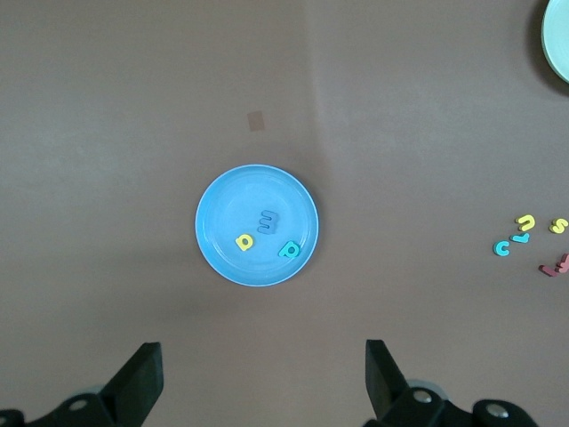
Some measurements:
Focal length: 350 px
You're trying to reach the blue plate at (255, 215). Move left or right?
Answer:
left
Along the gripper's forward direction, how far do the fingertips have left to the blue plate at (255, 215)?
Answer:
40.8 cm
